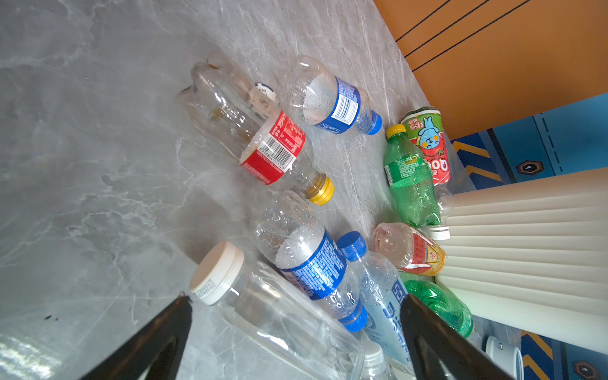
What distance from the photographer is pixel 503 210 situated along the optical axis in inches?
12.80

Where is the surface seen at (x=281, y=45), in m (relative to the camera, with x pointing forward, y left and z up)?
(0.272, 0.019, 0.168)

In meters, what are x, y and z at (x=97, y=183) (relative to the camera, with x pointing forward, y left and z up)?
(0.155, 0.144, 0.002)

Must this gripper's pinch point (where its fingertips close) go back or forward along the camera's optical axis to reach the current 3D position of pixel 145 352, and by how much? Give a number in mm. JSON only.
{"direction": "back", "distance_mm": 27}

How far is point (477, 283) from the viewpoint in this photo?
331mm

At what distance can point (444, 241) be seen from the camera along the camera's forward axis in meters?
0.38

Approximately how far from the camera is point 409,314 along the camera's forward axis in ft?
0.29

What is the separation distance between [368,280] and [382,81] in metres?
0.33

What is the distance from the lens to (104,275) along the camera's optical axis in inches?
5.89

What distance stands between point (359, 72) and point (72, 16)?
13.57 inches

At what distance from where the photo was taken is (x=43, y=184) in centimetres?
14.0

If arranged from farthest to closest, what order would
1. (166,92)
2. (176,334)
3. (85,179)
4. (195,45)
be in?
(195,45) > (166,92) > (85,179) > (176,334)

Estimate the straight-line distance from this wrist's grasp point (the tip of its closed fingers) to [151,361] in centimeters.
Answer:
5.3

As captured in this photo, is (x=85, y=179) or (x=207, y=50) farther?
(x=207, y=50)

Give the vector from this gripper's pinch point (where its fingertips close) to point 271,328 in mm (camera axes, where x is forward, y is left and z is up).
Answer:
(68, 18, -50)

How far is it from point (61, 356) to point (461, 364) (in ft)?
0.70

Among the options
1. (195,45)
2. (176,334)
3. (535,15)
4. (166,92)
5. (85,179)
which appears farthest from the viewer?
(535,15)

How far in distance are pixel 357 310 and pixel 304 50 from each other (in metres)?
0.31

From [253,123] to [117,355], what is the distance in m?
0.15

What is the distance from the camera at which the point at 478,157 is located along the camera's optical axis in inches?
21.71

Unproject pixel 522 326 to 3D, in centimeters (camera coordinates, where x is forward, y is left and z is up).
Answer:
(29.8, -31.6, -18.3)

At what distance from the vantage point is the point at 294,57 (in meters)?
0.28

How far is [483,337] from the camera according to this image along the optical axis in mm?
474

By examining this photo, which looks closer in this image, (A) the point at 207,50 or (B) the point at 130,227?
(B) the point at 130,227

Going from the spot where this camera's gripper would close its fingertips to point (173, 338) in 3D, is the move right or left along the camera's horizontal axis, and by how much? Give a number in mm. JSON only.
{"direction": "left", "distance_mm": 46}

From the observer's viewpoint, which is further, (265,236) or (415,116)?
(415,116)

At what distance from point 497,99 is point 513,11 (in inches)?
5.90
